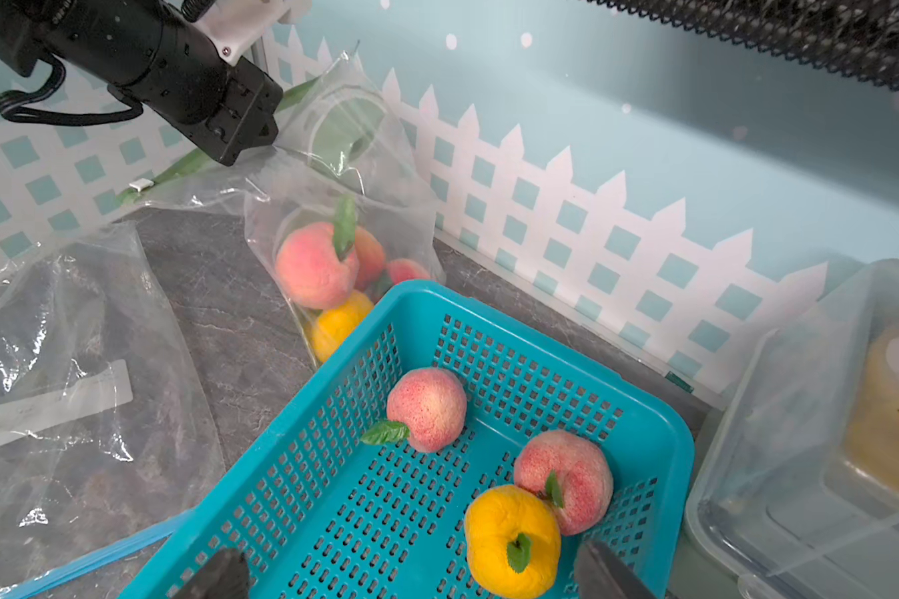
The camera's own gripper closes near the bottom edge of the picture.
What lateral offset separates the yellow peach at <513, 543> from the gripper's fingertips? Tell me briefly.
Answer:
7.3 centimetres to the right, roughly.
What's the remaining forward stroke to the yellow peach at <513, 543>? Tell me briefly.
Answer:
16.4 centimetres in the pointing direction.
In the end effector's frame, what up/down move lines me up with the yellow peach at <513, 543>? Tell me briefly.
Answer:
Move the gripper 18.6 centimetres down.
